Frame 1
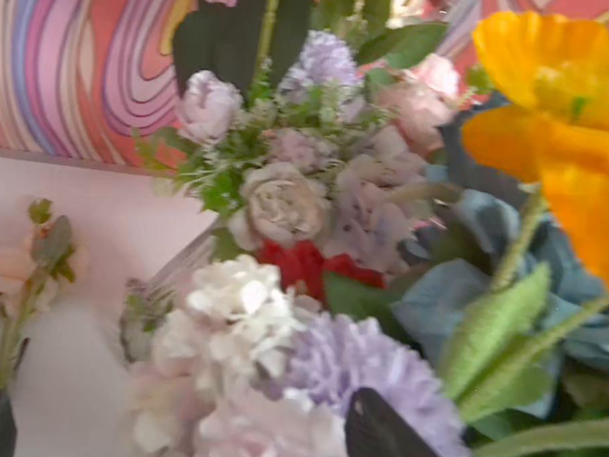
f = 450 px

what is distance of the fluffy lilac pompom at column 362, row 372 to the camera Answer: 146 mm, roughly.
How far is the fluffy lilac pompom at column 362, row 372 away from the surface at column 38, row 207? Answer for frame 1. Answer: About 416 mm, straight-line.
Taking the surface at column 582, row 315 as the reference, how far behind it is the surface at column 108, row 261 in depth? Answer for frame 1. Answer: By about 356 mm.
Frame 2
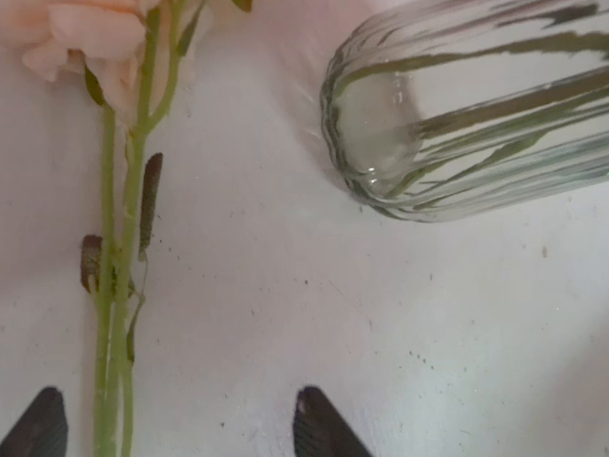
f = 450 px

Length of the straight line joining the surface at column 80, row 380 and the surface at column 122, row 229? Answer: They're about 51 mm apart.
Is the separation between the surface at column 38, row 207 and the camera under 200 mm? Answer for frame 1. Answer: no
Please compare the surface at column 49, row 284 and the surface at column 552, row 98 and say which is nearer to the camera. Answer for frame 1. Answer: The surface at column 552, row 98 is closer to the camera.
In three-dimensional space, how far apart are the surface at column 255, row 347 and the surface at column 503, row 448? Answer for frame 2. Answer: Roughly 189 mm in a straight line.
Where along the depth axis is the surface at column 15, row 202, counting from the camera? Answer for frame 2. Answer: The depth is 139 mm.
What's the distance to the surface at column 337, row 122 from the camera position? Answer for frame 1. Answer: 320 mm.
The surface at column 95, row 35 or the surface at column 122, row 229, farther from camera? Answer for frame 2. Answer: The surface at column 122, row 229 is deeper.
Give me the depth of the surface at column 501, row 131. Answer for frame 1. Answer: Maybe 141 mm.
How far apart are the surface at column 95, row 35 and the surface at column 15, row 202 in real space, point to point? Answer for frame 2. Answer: approx 63 mm
